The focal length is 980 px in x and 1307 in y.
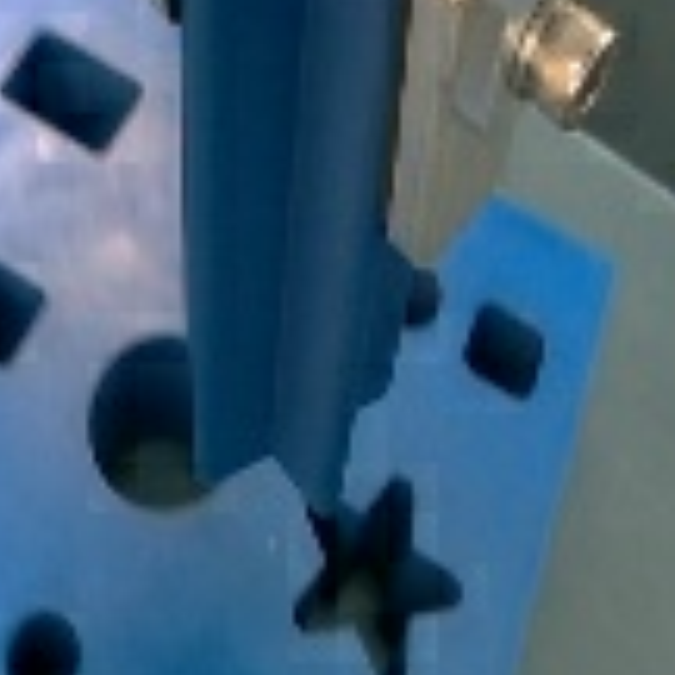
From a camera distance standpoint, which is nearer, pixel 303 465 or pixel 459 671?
pixel 303 465

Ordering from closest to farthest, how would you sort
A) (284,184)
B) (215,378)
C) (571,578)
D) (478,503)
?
(284,184) → (215,378) → (478,503) → (571,578)

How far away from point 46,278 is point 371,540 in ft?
0.371

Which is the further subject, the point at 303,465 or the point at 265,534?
the point at 265,534

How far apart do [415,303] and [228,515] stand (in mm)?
83

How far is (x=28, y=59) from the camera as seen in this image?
1.072ft

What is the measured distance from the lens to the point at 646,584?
1.106ft

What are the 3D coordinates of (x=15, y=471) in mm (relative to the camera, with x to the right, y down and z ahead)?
(-87, 27, 261)

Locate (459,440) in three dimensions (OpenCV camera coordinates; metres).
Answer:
(0.035, 0.022, 0.289)

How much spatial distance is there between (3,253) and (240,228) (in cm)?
16.8

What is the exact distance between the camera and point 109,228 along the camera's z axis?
298 mm

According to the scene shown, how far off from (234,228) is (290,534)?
0.134 m

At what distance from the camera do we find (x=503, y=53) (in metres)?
0.108

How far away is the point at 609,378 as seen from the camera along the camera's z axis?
0.369 meters

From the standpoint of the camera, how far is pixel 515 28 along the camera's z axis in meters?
0.106

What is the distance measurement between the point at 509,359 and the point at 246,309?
182mm

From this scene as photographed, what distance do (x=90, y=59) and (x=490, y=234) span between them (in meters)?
0.142

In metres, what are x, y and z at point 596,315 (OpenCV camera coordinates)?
(0.082, -0.006, 0.317)

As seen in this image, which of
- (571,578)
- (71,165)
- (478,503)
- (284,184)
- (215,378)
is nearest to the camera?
(284,184)

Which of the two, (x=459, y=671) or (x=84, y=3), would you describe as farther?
(x=84, y=3)

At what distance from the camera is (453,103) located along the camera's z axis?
0.113m

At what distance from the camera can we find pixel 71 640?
0.251 m

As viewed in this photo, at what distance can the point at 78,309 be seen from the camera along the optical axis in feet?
0.933
